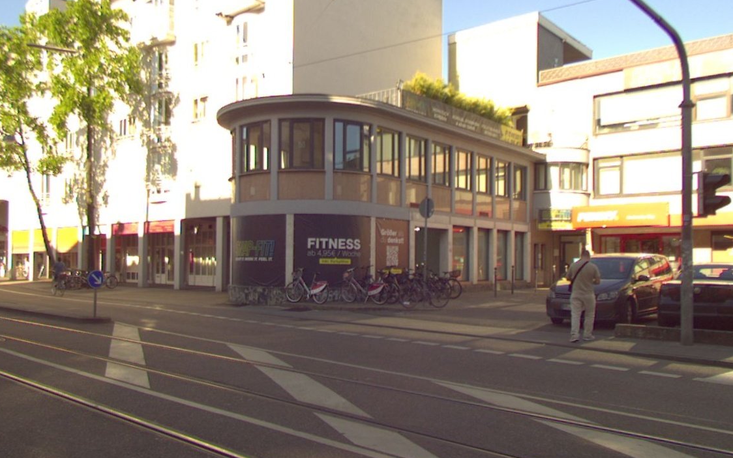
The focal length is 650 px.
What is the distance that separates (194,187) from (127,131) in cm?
727

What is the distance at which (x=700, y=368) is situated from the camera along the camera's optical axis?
10894mm

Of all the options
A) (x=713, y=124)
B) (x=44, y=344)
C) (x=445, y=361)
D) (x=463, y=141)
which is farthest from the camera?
(x=713, y=124)

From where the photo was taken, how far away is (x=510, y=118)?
31610 mm

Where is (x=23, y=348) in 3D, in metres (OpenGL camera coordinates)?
(-5.93, -2.01, -10.69)

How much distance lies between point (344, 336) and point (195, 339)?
323 cm

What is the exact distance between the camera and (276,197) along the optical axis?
21.2 metres

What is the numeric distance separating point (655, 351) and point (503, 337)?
10.3ft

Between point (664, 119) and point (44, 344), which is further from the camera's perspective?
point (664, 119)

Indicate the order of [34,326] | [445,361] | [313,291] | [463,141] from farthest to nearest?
[463,141] → [313,291] → [34,326] → [445,361]

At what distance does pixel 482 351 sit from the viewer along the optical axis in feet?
40.2

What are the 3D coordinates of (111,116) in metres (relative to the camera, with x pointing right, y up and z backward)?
(-14.68, 6.29, -36.43)

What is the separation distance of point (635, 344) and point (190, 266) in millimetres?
27772

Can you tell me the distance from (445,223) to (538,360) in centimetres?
1471

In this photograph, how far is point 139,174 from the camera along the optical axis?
34.4 m

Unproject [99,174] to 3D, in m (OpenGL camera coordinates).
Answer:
(-15.67, 3.15, -36.98)

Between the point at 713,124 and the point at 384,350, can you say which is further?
the point at 713,124

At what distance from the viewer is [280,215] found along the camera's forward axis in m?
21.1

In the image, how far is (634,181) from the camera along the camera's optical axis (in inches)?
1268

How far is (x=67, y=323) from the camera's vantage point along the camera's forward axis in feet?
48.9

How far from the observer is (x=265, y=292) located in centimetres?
2108

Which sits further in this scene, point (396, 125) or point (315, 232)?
point (396, 125)

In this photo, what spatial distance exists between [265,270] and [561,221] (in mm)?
16610
